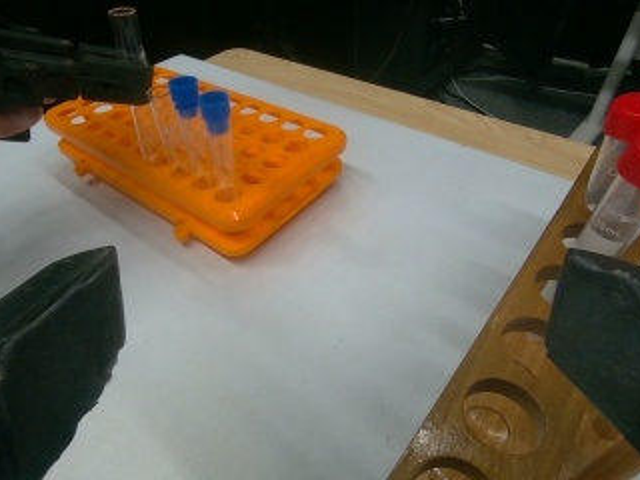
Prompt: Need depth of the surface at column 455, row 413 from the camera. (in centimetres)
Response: about 13.1 centimetres

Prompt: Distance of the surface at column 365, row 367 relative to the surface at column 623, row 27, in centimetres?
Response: about 209.6 centimetres

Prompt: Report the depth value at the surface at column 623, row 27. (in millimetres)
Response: about 1752 millimetres

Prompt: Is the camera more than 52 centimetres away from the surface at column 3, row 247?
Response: no

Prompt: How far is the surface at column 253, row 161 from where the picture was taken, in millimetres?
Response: about 296 millimetres

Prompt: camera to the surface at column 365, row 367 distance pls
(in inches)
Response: about 9.3 inches

